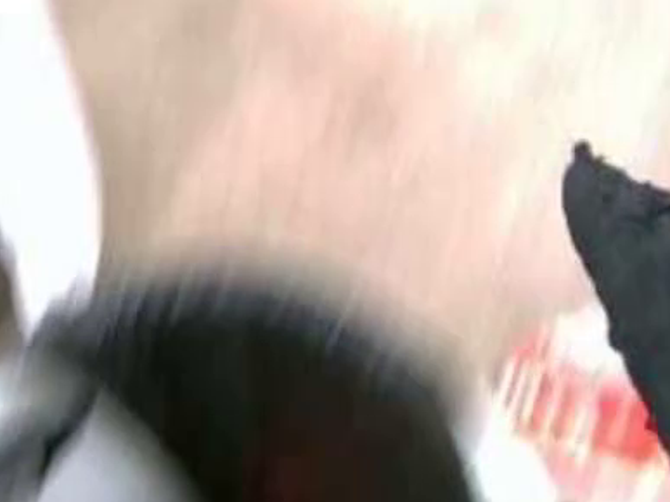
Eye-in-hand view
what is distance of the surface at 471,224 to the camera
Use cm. 88.4
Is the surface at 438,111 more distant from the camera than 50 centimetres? Yes.
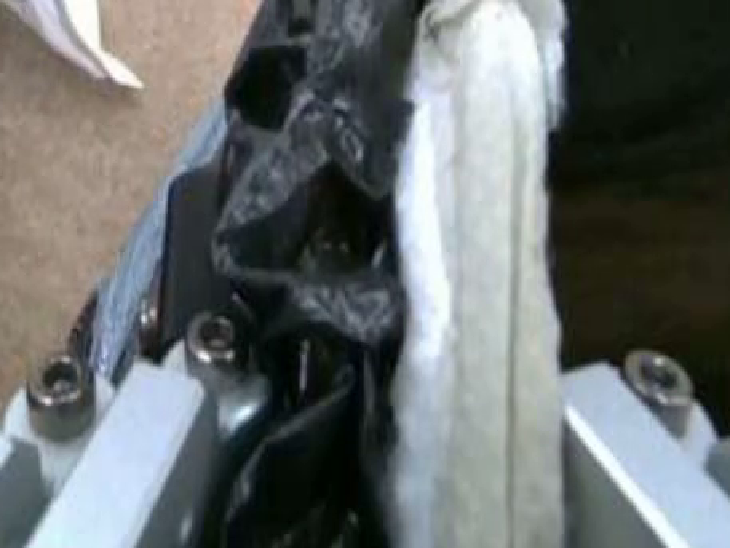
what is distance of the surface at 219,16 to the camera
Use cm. 69.7
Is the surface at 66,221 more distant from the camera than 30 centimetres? Yes.
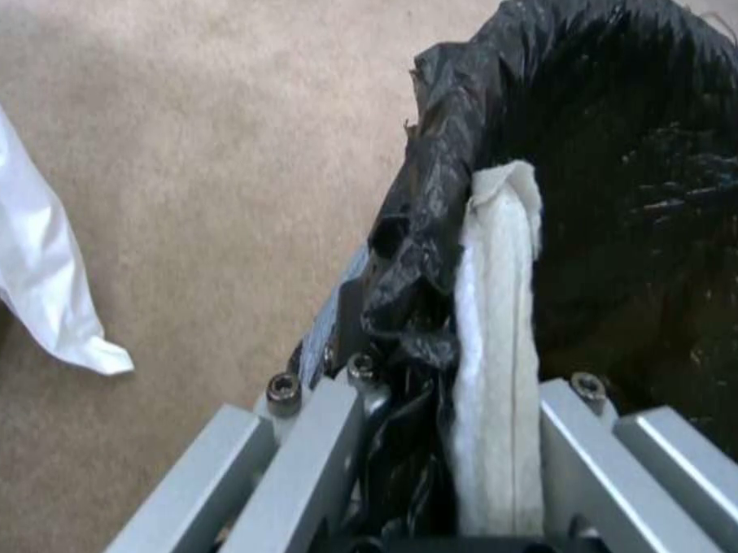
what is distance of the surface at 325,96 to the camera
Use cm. 82.8
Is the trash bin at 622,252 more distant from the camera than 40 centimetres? No.
